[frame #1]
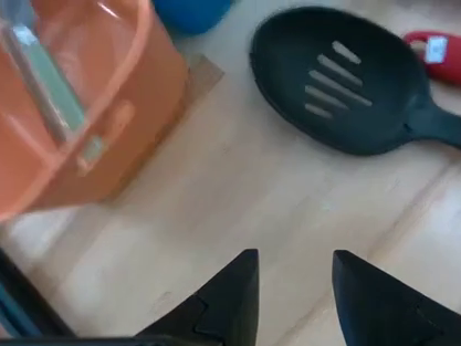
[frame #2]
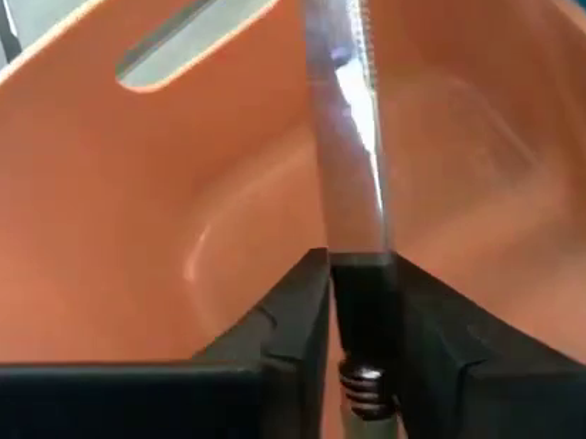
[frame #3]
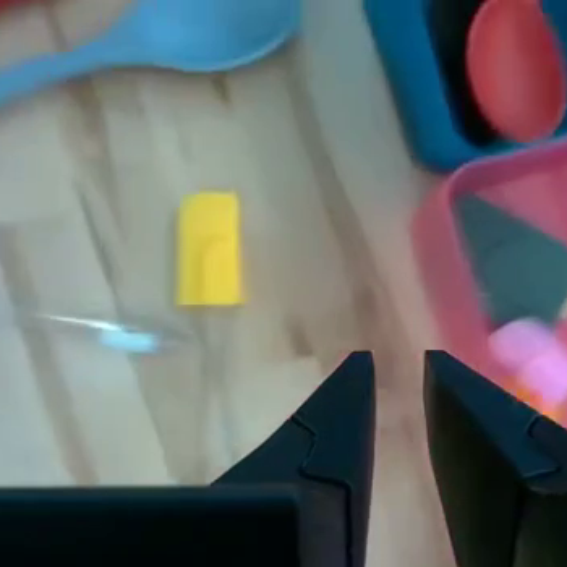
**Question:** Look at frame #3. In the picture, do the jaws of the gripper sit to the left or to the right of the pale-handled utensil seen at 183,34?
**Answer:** Right

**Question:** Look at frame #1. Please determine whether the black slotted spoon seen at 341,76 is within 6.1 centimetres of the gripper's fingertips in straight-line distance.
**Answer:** No

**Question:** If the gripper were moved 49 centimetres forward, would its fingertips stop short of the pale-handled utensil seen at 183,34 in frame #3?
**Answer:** No

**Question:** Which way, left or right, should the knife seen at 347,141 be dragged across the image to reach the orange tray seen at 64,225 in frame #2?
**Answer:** Left

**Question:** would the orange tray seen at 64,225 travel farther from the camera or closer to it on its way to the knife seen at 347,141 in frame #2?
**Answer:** Closer

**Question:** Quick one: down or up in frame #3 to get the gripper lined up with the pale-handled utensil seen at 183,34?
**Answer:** Up

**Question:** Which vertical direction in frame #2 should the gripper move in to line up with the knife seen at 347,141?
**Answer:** Up

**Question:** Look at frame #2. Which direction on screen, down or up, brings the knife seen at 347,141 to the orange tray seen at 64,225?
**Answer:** Down

